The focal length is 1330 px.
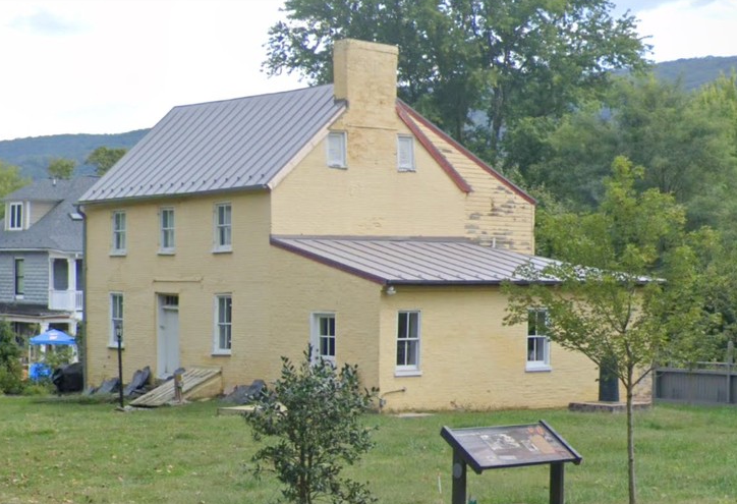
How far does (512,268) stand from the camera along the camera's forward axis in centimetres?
3259

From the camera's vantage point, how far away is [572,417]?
1078 inches

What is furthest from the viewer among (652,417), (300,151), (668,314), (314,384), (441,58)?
(441,58)

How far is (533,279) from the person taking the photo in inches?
678

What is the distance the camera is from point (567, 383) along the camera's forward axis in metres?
32.2

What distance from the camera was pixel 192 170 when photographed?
1450 inches

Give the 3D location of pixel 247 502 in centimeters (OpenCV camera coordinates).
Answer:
(-146, 303, 1613)

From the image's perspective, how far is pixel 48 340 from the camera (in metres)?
52.8

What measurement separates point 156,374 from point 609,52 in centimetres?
3061

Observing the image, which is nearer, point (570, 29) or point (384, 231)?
point (384, 231)

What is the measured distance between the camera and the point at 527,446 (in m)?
14.0

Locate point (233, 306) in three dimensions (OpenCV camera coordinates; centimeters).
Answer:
(-348, 142, 3439)

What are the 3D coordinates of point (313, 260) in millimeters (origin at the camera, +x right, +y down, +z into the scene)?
(-1305, 191, 31298)

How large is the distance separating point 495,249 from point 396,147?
12.8 feet

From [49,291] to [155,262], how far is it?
26.3 metres

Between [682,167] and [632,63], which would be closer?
[682,167]

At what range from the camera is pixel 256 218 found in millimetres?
33405

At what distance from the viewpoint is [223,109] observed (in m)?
40.5

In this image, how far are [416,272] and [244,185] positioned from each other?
5622 mm

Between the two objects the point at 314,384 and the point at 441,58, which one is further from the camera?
the point at 441,58

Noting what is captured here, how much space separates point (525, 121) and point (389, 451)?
37261 mm

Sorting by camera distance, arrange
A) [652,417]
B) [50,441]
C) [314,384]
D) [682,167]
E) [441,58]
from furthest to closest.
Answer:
[441,58]
[682,167]
[652,417]
[50,441]
[314,384]

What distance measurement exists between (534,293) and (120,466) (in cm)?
745
